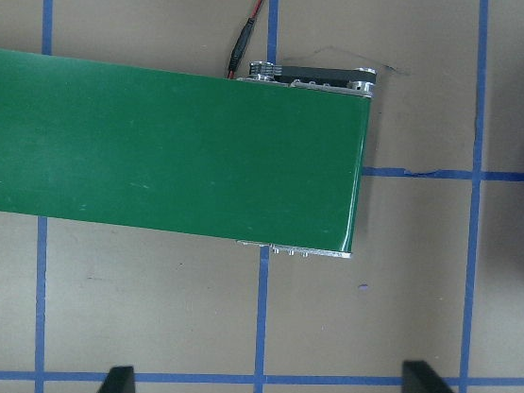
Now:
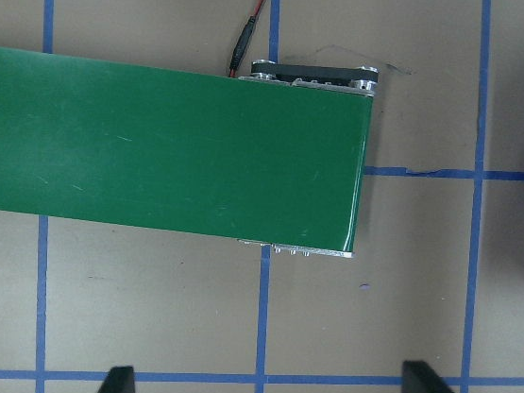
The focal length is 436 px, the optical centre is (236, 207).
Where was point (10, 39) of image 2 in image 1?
[10, 40]
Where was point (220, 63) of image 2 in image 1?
[219, 64]
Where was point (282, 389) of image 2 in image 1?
[281, 390]
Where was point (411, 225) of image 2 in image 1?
[409, 225]
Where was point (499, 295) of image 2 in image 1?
[498, 295]
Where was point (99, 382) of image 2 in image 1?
[99, 382]
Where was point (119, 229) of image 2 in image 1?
[118, 230]
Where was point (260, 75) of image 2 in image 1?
[258, 76]
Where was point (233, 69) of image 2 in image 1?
[232, 70]
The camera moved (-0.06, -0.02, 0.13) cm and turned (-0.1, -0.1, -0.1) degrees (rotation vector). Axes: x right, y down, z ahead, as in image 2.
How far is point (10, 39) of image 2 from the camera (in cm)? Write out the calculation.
Same point in image 1: (10, 40)
Lens distortion: small
With the camera's turn undone = (10, 40) rotated by (0.1, 0.1, 0.1) degrees = (11, 39)
Disparity in x = 11 - 10 = 1 px, too small to triangulate
Depth by eye ≈ 46.8 cm
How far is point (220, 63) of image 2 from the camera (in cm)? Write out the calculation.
Same point in image 1: (219, 64)
Lens distortion: small
With the camera's turn undone = (219, 64) rotated by (0.1, 0.1, 0.1) degrees = (220, 63)
Disparity in x = 220 - 220 = 0 px, too small to triangulate
Depth by eye ≈ 47.8 cm
